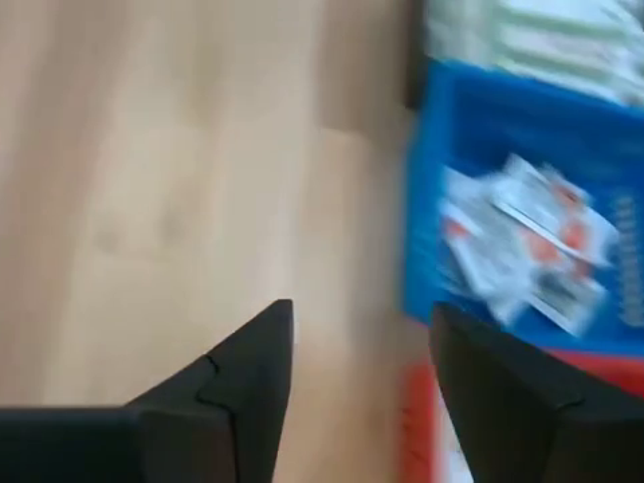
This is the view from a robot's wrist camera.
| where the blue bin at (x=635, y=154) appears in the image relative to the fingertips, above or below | above |
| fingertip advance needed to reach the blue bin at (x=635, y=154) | 13.1 cm |
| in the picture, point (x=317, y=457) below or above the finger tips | below |
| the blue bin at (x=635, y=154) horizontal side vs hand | right |
